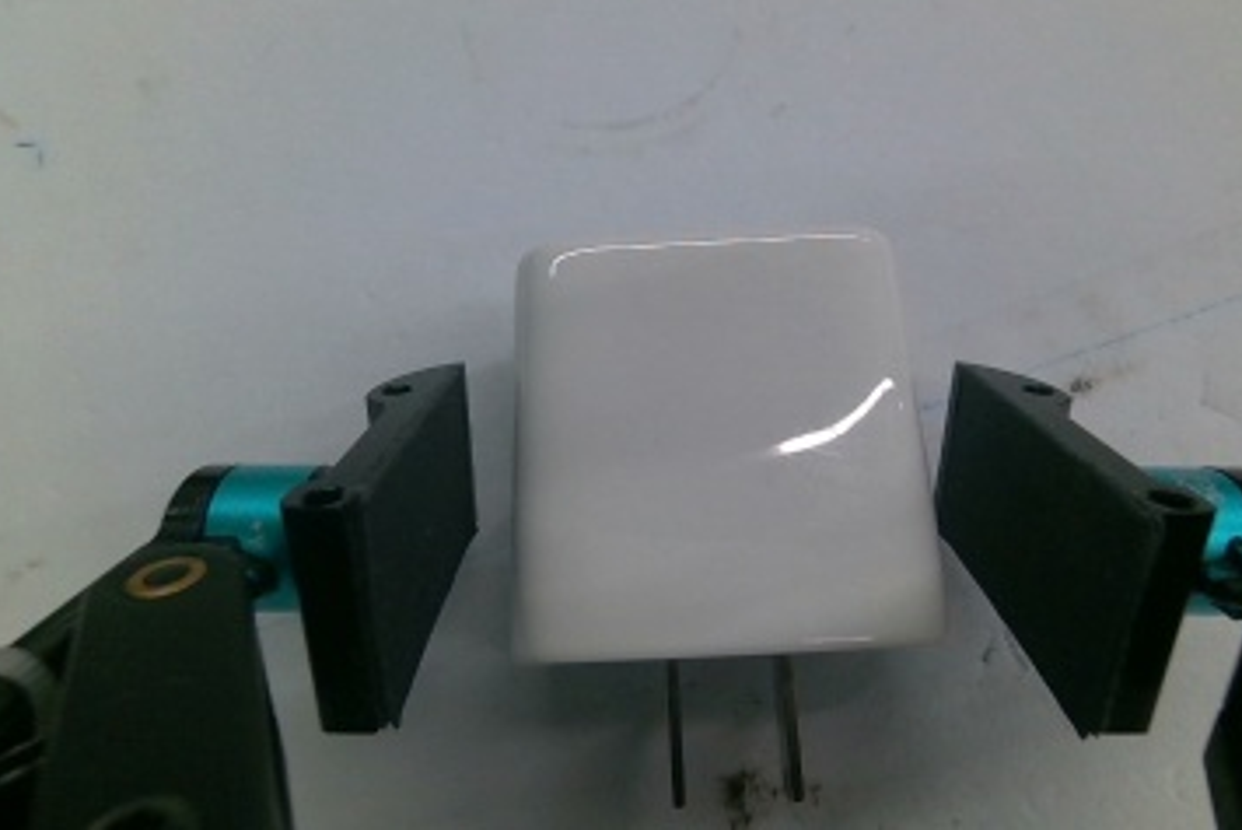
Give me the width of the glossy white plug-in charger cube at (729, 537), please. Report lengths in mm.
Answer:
42 mm
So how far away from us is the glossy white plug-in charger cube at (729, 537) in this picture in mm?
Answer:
81 mm
